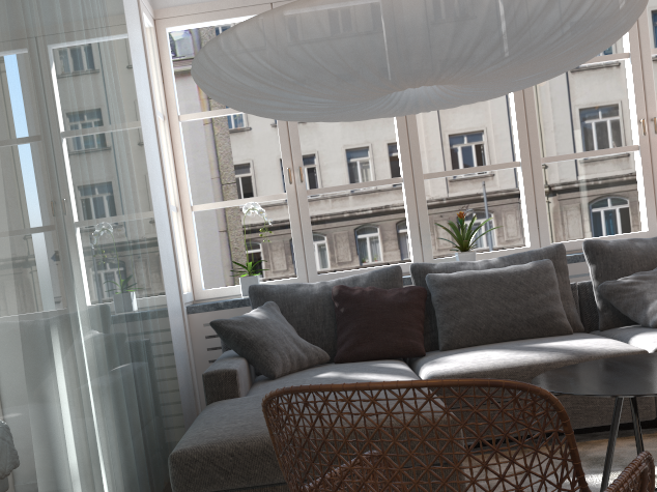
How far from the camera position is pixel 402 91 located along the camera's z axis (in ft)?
10.5

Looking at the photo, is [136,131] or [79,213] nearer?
[79,213]

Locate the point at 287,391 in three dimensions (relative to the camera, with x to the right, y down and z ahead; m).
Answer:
(-0.08, 0.30, 1.85)

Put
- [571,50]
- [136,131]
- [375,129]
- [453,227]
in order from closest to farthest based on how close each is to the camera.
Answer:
1. [571,50]
2. [136,131]
3. [453,227]
4. [375,129]

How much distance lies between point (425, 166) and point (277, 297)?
55.4 meters

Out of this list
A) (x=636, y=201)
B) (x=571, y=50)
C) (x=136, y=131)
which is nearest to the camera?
(x=571, y=50)

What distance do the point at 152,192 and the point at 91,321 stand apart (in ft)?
5.50

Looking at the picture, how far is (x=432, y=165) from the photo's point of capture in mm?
59453

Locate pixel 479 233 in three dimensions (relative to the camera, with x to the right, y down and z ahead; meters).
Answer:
(9.44, -0.73, 58.33)

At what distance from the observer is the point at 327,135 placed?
61.6 metres

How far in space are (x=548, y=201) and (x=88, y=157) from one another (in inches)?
2095

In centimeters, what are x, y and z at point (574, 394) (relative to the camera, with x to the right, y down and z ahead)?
(72, 44, 270)

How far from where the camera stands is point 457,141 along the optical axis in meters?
58.9

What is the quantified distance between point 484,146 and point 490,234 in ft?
17.9

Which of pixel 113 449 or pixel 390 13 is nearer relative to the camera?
pixel 390 13

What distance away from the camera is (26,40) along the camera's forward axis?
8.90ft

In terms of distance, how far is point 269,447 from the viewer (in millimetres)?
2926

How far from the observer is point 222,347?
4.88m

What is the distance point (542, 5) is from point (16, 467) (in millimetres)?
1778

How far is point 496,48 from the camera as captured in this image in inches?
105

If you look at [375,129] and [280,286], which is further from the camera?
[375,129]

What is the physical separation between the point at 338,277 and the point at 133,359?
6.95 feet

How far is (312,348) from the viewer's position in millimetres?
4526
